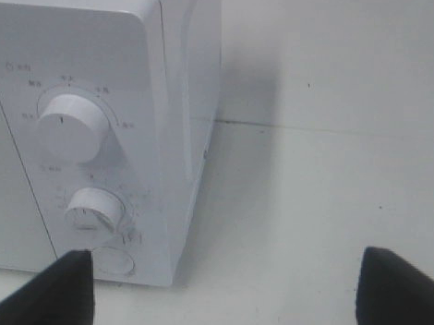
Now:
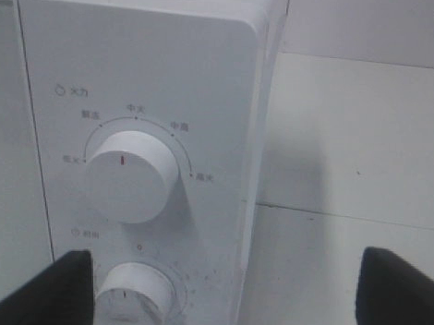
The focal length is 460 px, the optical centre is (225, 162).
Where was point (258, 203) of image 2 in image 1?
[216, 120]
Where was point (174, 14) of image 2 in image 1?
[83, 10]
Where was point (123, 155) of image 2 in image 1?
[62, 116]
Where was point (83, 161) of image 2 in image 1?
[37, 117]
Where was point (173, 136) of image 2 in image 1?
[99, 97]
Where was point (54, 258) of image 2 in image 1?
[30, 187]
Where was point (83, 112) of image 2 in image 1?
[29, 82]
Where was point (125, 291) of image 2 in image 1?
[84, 209]
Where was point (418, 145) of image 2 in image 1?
[370, 53]
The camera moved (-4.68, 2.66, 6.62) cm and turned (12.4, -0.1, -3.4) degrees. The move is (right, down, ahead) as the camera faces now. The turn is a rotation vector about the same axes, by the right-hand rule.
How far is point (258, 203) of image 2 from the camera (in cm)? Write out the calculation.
Match in image 1: (216, 120)
Lens distortion: small
Without the rotation = (216, 120) rotated by (-12.4, 0.1, 3.4) degrees = (216, 219)
Shift in x = 216 - 258 = -42 px
Pixels from centre = 216 - 225 = -9 px
Depth = (focal length * move right - pixels from centre * move ahead) / shift = (460 * (-4.68) - (-9) * 6.62) / (-42) = (-2152.8 - (-59.58)) / (-42) = -2093.22 / (-42) = 49.8 cm
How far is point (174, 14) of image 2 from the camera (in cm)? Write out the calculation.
Match in image 1: (83, 10)
Lens distortion: small
Without the rotation = (83, 10) rotated by (-12.4, 0.1, 3.4) degrees = (97, 107)
Shift in y = 107 - 14 = 93 px
Pixels from centre = 107 - 162 = -55 px
Depth = (focal length * move down - pixels from centre * move ahead) / shift = (460 * 2.66 - (-55) * 6.62) / 93 = (1223.6 - (-364.1)) / 93 = 1587.7 / 93 = 17.1 cm
